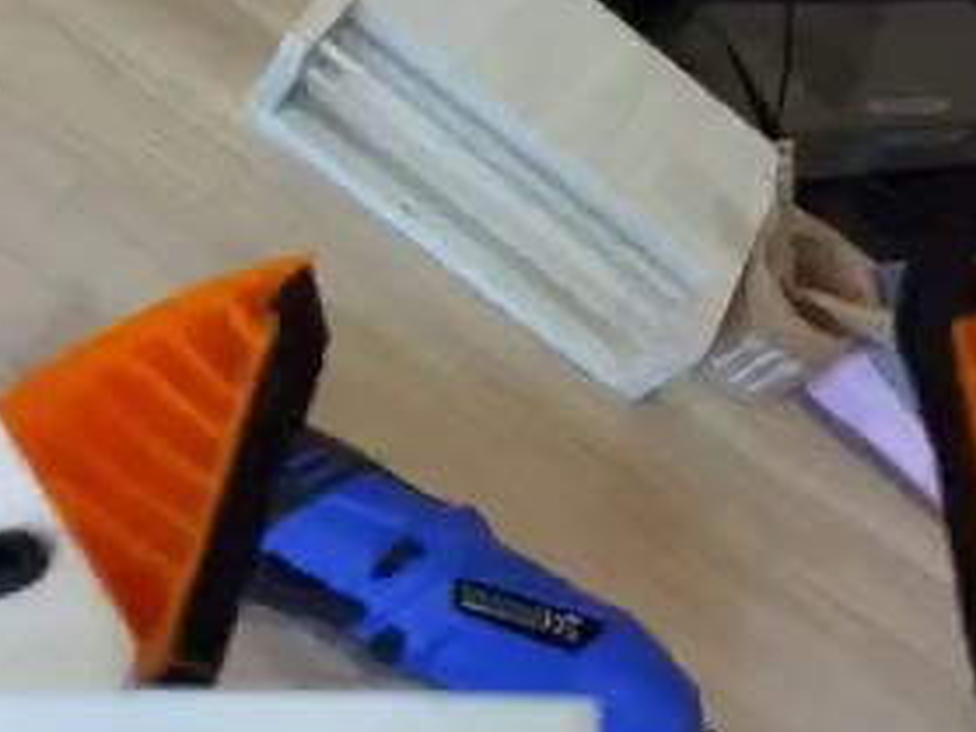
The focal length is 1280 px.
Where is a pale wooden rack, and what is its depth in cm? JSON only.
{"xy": [529, 173], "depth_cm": 47.5}
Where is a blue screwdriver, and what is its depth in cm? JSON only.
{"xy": [439, 597], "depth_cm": 37.3}
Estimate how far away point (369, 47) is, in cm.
46.1
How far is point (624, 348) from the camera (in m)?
0.495
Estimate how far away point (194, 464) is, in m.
0.135
